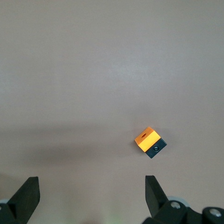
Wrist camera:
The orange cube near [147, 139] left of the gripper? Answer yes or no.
No.
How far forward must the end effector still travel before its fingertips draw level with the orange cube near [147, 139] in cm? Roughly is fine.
41 cm.
